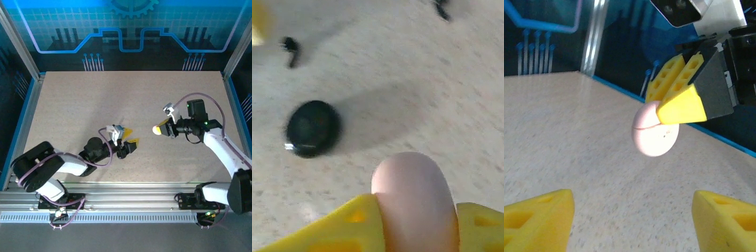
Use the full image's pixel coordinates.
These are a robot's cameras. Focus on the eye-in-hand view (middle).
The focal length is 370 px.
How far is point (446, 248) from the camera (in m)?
0.078
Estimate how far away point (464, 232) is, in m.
0.072
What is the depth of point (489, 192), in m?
0.248
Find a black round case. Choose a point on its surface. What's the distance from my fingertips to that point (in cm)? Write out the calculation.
Where the fingertips would meet: pixel (424, 220), depth ≈ 9.3 cm
Black round case: pixel (312, 127), depth ≈ 29.8 cm
Ahead = object depth - fingertip depth = 29.8 - 9.3 = 20.5 cm
Right of the fingertips ≈ -8.7 cm
Down from the fingertips ≈ 0.1 cm
Total distance = sqrt(ahead^2 + right^2 + down^2) = sqrt(20.5^2 + (-8.7)^2 + 0.1^2) = 22.3 cm
